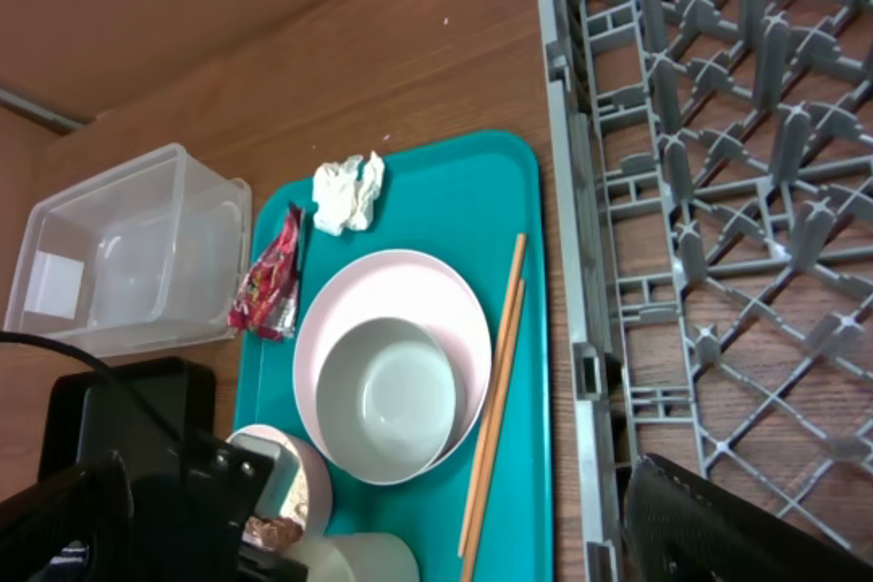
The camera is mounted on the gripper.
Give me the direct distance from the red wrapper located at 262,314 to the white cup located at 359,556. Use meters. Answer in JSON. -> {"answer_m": 0.240}
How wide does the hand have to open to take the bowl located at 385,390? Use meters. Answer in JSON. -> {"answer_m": 0.110}
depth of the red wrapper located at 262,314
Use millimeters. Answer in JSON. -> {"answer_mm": 498}
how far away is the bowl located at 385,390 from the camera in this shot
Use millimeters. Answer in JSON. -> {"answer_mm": 435}
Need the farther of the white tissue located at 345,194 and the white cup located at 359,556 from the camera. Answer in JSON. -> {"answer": "white tissue"}
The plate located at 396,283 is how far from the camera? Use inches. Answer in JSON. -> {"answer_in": 17.7}
